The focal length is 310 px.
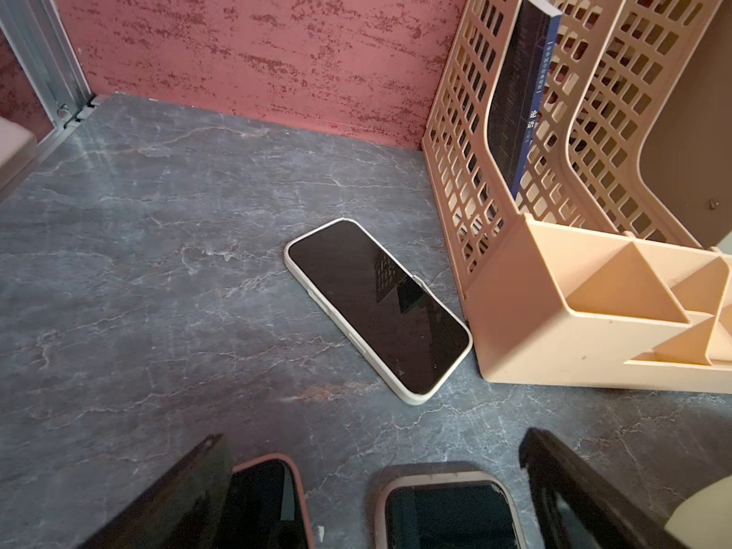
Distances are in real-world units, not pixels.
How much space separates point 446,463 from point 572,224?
0.203 m

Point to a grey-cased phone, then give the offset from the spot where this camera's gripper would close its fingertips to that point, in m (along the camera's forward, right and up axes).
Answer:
(446,513), offset (0.065, 0.038, -0.068)

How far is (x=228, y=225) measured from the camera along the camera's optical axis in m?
0.263

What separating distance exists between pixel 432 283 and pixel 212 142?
0.264 meters

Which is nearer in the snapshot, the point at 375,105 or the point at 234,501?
the point at 234,501

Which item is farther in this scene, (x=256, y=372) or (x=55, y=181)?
(x=55, y=181)

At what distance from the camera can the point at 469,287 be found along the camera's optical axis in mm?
248

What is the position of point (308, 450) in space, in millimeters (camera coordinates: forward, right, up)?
(175, -32, -93)

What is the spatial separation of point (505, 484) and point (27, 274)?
32.4cm

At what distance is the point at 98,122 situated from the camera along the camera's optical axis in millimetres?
308

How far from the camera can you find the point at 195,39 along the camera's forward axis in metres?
0.333

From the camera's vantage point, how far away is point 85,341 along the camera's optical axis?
188mm

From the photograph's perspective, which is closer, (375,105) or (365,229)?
(365,229)

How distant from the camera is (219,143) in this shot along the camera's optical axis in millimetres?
326

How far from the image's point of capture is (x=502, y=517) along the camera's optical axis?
16.4cm

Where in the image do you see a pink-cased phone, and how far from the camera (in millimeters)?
(266, 504), 149 millimeters

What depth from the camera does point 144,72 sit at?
353 millimetres

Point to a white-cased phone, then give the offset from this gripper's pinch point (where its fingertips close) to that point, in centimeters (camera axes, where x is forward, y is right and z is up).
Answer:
(378, 309), offset (13.7, 0.5, 2.5)

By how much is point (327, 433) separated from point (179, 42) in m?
0.395

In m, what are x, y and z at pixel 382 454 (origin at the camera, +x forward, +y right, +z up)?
(0.181, 0.010, -0.099)
